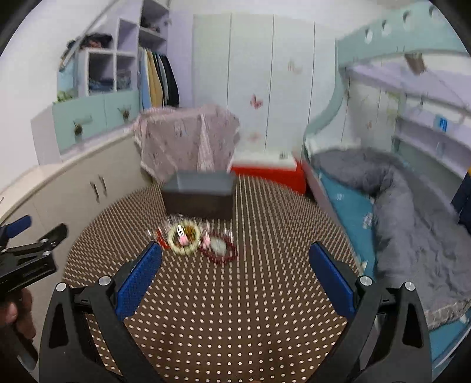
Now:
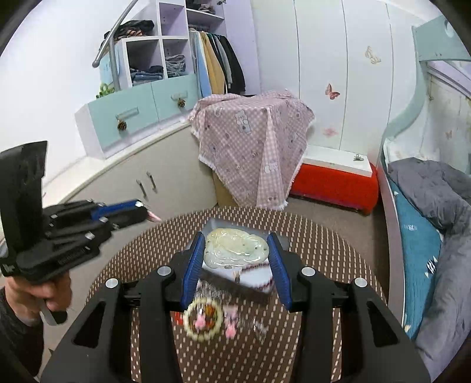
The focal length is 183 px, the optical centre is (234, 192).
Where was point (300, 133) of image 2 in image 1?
[228, 139]
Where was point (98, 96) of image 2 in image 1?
[55, 103]
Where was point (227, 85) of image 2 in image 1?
[164, 101]
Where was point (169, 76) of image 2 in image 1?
[118, 89]
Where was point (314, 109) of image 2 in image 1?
[239, 118]
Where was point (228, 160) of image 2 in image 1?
[167, 164]
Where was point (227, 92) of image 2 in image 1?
[164, 106]
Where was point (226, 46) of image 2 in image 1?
[166, 65]
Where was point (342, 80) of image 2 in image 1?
[266, 90]
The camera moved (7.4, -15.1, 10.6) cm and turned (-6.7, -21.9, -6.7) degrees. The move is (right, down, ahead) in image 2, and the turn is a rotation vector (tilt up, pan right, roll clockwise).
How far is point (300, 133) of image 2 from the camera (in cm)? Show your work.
Same point in image 1: (228, 139)
Lens distortion: too large to triangulate
Depth by eye ≈ 118.2 cm
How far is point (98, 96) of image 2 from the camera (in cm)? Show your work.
Same point in image 1: (55, 103)
Lens distortion: too large to triangulate
Depth by eye ≈ 70.7 cm
